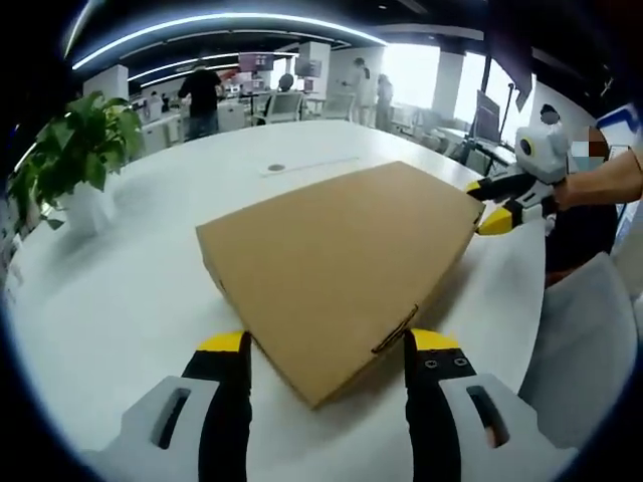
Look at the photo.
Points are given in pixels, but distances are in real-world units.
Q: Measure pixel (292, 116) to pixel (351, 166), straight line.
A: Approx. 2.34 m.
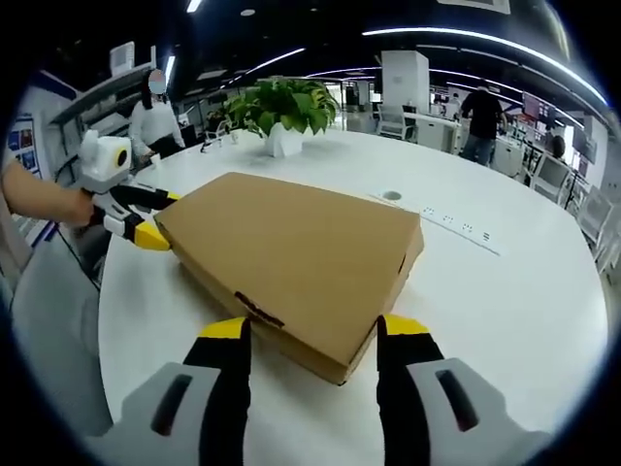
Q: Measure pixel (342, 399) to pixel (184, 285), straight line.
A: Approx. 0.24 m.
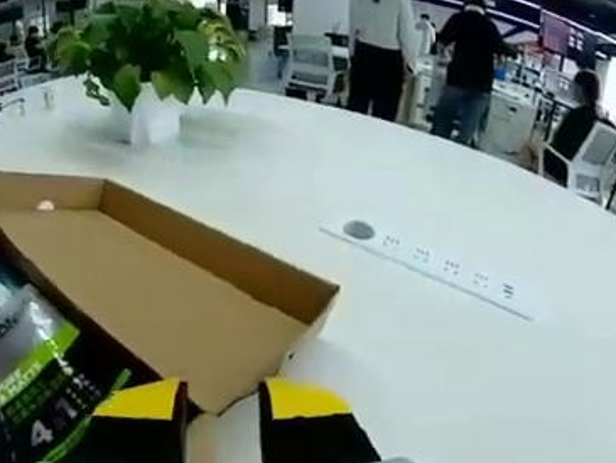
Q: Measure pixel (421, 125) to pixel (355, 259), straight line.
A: Approx. 2.83 m.
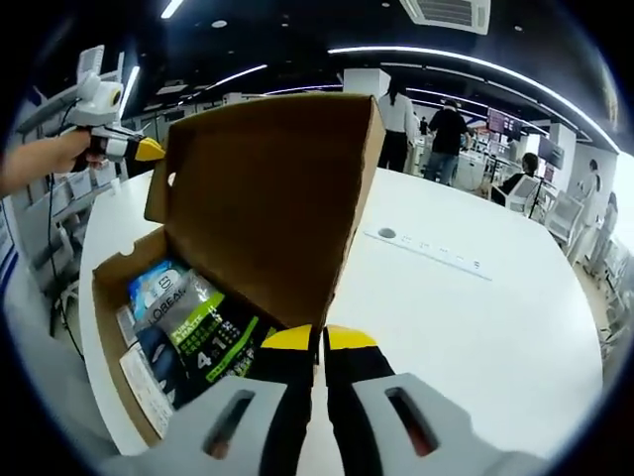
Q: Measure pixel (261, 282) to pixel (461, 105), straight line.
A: Approx. 6.63 m.
